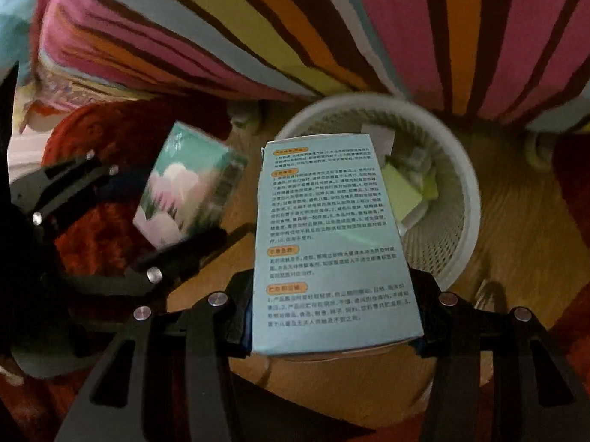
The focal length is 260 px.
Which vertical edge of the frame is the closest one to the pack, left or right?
left

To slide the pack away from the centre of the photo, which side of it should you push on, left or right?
right

